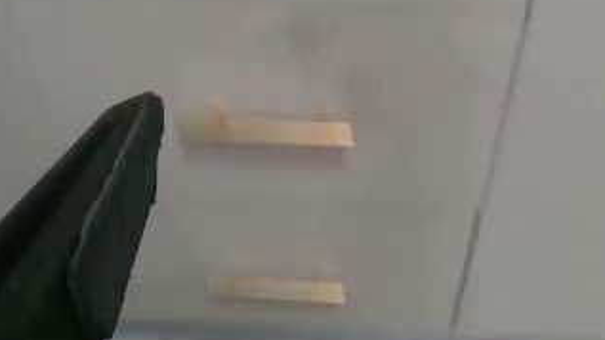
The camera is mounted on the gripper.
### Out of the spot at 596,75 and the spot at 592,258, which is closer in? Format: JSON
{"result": "spot at 596,75"}

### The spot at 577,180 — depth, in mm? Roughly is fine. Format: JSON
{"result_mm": 587}

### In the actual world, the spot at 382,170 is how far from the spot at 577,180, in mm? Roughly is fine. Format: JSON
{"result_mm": 188}

